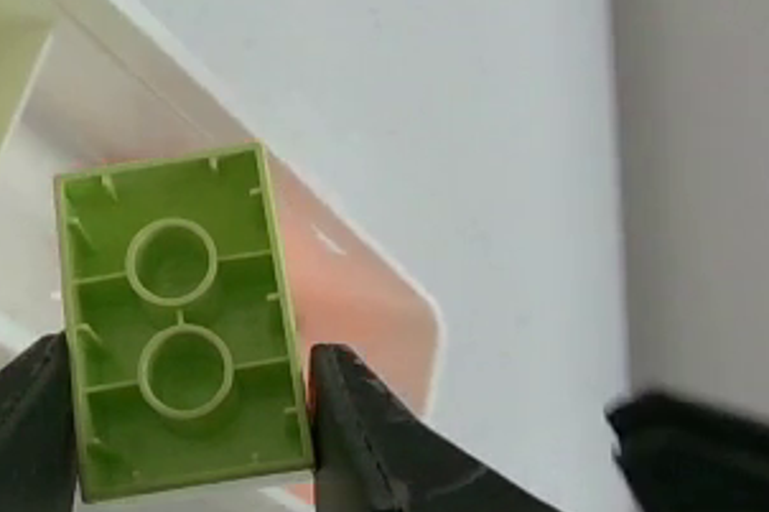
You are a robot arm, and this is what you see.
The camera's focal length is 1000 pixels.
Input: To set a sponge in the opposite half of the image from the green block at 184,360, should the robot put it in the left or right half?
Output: right
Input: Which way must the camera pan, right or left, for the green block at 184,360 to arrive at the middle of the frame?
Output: left
